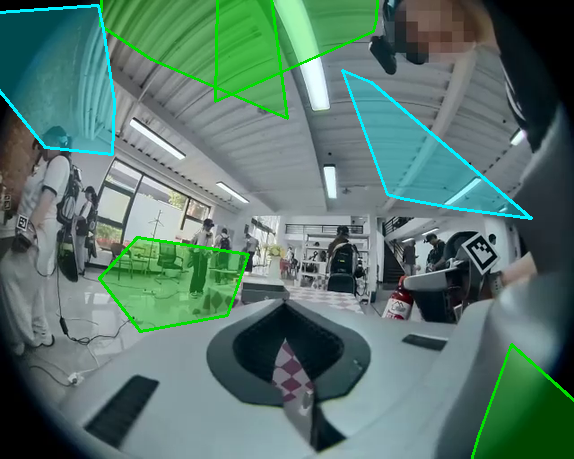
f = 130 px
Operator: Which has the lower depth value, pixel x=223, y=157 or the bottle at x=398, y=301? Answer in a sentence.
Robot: Between pixel x=223, y=157 and the bottle at x=398, y=301, the lens is nearest to the bottle at x=398, y=301.
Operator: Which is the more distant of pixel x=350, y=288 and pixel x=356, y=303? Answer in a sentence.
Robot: Out of pixel x=350, y=288 and pixel x=356, y=303, the one further from the camera is pixel x=350, y=288.
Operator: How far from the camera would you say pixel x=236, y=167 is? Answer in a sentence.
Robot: The distance from the camera to pixel x=236, y=167 comes out to 9.7 feet.
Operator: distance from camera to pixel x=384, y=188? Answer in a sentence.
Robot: The distance from the camera to pixel x=384, y=188 is 9.8 feet.
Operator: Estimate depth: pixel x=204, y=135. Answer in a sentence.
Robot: The estimated depth of pixel x=204, y=135 from the camera is 6.5 feet.
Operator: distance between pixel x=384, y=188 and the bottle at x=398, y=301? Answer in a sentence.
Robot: The bottle at x=398, y=301 lies at a distance from pixel x=384, y=188 of about 12.6 feet.
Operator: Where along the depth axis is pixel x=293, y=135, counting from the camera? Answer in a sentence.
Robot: The camera sees pixel x=293, y=135 at a depth of 6.5 feet.
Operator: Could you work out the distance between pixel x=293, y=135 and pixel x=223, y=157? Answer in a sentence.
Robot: The direct distance between pixel x=293, y=135 and pixel x=223, y=157 works out to 5.5 feet.
